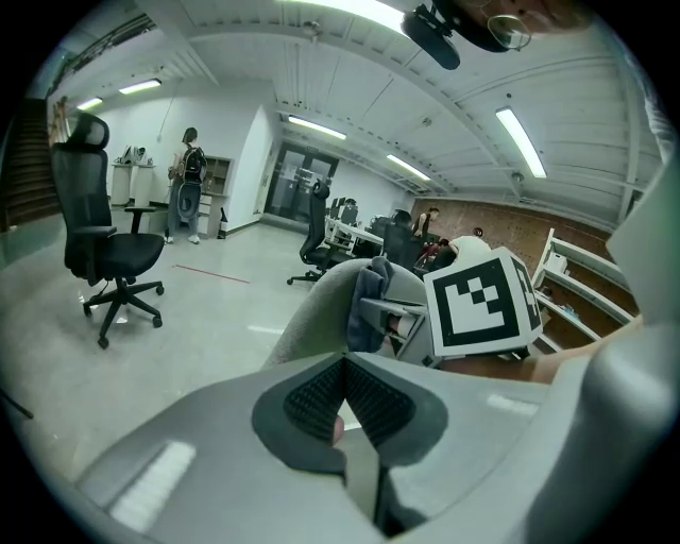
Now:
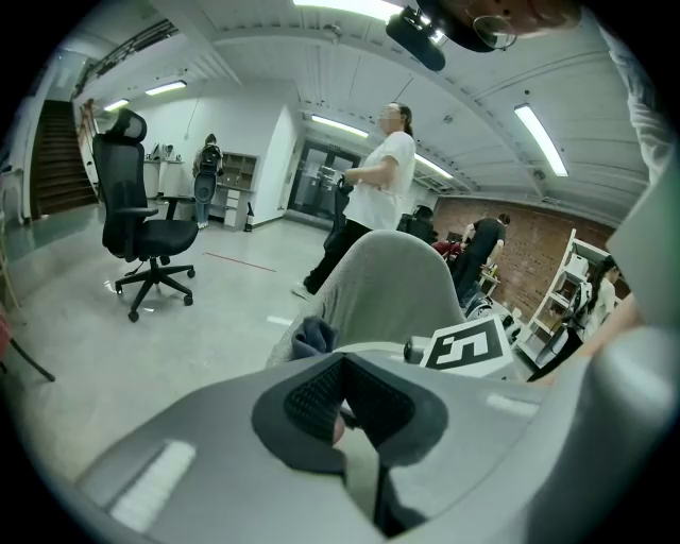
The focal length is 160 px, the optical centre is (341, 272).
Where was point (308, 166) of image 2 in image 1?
[285, 168]
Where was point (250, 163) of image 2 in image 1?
[223, 166]
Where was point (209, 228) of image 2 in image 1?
[179, 238]
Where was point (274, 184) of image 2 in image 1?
[249, 187]
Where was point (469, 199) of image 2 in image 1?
[445, 200]
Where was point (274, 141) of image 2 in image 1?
[249, 143]
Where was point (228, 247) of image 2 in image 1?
[201, 257]
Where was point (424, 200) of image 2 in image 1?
[402, 202]
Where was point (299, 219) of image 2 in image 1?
[276, 223]
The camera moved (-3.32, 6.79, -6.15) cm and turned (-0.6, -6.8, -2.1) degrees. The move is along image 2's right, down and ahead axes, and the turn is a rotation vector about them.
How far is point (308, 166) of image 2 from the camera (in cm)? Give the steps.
Match in image 1: (285, 168)
Lens distortion: too large to triangulate
Depth by eye ≈ 403.0 cm
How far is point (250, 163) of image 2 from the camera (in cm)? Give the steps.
Match in image 1: (223, 166)
Lens distortion: too large to triangulate
Depth by eye ≈ 217.3 cm
